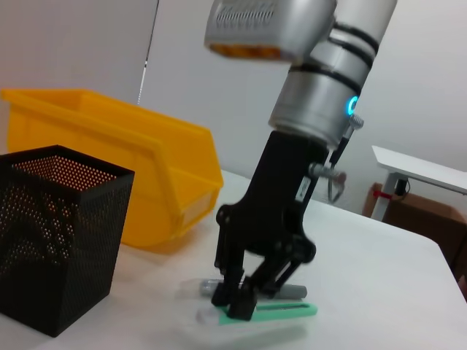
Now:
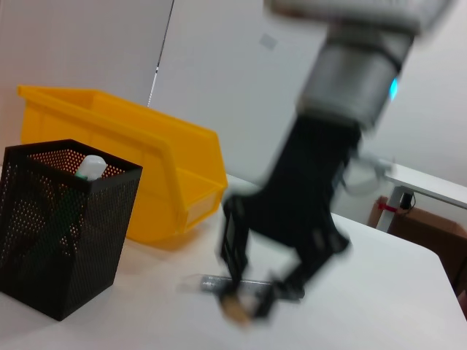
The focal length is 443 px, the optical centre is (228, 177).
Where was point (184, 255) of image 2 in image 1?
[181, 258]
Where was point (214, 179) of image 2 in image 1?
[210, 178]
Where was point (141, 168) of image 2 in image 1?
[133, 172]
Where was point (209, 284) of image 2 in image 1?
[208, 288]
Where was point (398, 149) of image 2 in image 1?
[392, 135]
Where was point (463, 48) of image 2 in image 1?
[453, 32]
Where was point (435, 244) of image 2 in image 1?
[432, 229]
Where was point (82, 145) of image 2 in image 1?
[70, 151]
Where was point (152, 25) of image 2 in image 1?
[139, 19]
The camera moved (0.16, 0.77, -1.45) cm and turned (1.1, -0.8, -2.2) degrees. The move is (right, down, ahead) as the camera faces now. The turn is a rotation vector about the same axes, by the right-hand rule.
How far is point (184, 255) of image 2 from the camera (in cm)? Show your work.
Match in image 1: (181, 258)
Lens distortion: small
Without the rotation = (181, 258) rotated by (-1.1, 0.8, 2.2) degrees = (184, 265)
Parallax in y = 265 − 255 = 10 px
Pixels from centre = 265 − 177 = 88 px
Depth = (focal length × move down − pixels from centre × move ahead) ÷ parallax = (443 × 0.77 − 88 × (-1.45)) ÷ 10 = (341.11 − (-127.6)) ÷ 10 = 468.71 ÷ 10 = 46.9 cm
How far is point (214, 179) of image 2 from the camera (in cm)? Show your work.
Match in image 1: (210, 178)
Lens distortion: small
Without the rotation = (210, 178) rotated by (-1.1, 0.8, 2.2) degrees = (216, 186)
Parallax in y = 186 − 179 = 7 px, too small to triangulate
Depth by eye ≈ 55.4 cm
